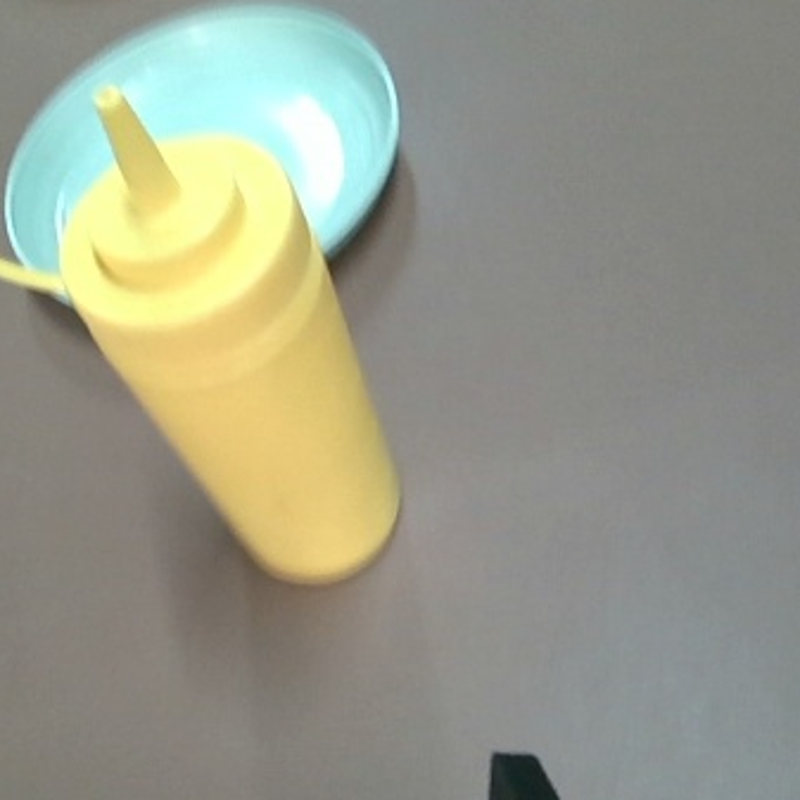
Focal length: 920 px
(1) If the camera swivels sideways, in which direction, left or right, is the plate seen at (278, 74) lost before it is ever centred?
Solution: right
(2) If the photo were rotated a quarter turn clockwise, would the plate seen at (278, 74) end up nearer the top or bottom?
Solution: top
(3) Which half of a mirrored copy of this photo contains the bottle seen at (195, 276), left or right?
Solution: right
